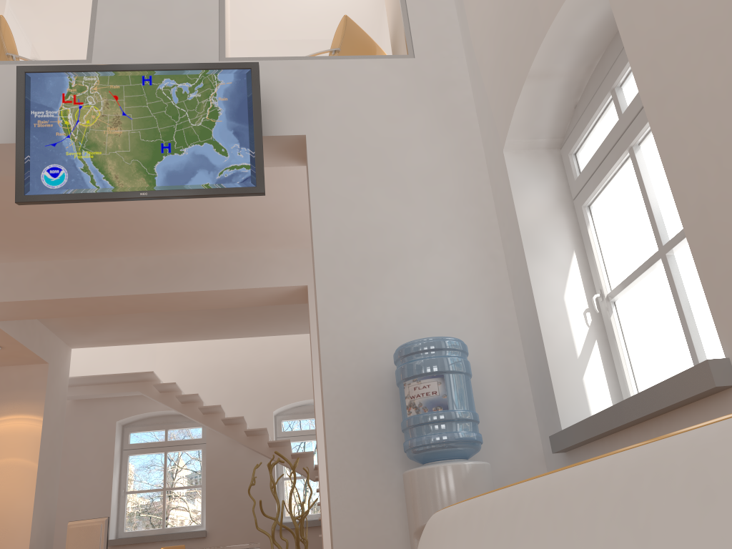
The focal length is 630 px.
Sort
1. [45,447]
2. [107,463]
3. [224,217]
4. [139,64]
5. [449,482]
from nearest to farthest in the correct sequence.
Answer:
[449,482] < [139,64] < [224,217] < [45,447] < [107,463]

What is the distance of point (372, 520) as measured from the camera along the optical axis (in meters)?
3.10

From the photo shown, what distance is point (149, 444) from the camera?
9583 millimetres

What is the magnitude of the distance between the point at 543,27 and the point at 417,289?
1.50m

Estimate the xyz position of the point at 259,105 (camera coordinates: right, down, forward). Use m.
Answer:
(-0.63, -1.01, 3.78)

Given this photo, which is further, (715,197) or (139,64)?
(139,64)

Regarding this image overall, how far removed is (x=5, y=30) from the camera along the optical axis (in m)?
4.14

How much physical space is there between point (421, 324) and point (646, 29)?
188cm

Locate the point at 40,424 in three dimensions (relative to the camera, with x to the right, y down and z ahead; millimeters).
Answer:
(-3814, 1762, 7425)

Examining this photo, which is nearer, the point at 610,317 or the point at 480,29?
the point at 610,317

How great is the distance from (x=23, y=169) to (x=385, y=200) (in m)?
2.08

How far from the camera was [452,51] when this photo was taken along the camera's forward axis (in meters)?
4.34

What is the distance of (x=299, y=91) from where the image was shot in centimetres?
410

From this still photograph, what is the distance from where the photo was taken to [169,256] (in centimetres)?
621

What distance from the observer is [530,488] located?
0.77m

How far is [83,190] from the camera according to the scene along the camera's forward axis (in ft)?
11.8

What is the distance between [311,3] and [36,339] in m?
5.26

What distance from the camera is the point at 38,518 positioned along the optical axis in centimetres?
718

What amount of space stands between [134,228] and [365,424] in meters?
3.38

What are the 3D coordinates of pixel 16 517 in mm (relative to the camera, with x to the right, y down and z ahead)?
(-3863, 2685, 7013)

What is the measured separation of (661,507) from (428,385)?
2.51 metres

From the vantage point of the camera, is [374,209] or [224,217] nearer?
[374,209]

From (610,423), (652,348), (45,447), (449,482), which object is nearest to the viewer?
(610,423)
